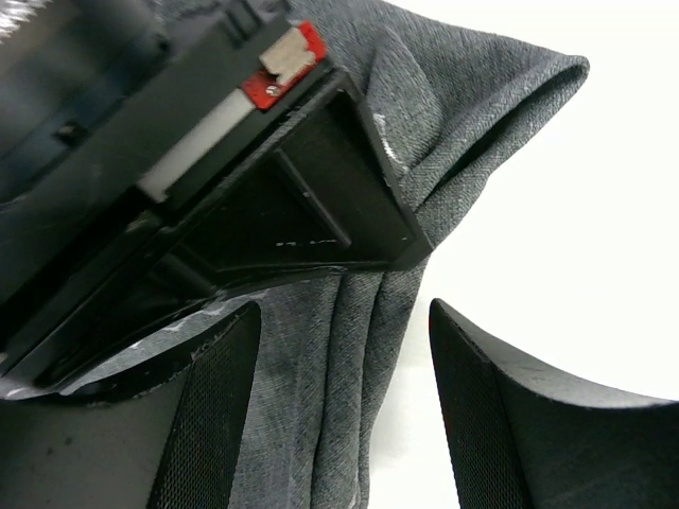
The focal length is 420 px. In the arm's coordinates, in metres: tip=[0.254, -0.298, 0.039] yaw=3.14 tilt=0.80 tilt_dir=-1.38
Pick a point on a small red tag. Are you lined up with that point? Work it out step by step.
Small red tag: at (312, 41)
Where the gripper would land if lowered straight down: (342, 306)
Gap right in the image: about 0.008 m (as if seen from straight overhead; perspective puts the point's pixel left of the landing spot)
Gap up in the image: about 0.068 m
Image right, in the arm's axes = (cos(yaw), sin(yaw)) = (cos(3.14), sin(3.14)) = (-1.000, 0.002)
Image up, in the arm's axes = (-sin(yaw), cos(yaw)) = (-0.002, -1.000)
Move = gap right * image right + gap up * image up = 0.008 * (-1.000, 0.002) + 0.068 * (-0.002, -1.000) = (-0.008, -0.068) m
Goal = tip + move = (0.254, -0.298) + (-0.008, -0.068) = (0.246, -0.366) m
Distance to move = sqrt((-0.008)^2 + (-0.068)^2) = 0.068 m
Lined up (within 0.02 m)? 0.068 >= 0.02, so no
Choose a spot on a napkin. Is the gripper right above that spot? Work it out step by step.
Napkin: at (488, 95)
Where the gripper would land if lowered straight down: (342, 306)
Gap right in the image: about 0.052 m
Gap up in the image: about 0.076 m
Image right, in the arm's axes = (cos(yaw), sin(yaw)) = (cos(3.14), sin(3.14)) = (-1.000, 0.002)
Image up, in the arm's axes = (-sin(yaw), cos(yaw)) = (-0.002, -1.000)
Move = gap right * image right + gap up * image up = 0.052 * (-1.000, 0.002) + 0.076 * (-0.002, -1.000) = (-0.052, -0.076) m
Goal = tip + move = (0.254, -0.298) + (-0.052, -0.076) = (0.202, -0.374) m
Distance to move = sqrt((-0.052)^2 + (-0.076)^2) = 0.092 m
Lined up (within 0.02 m)? 0.092 >= 0.02, so no
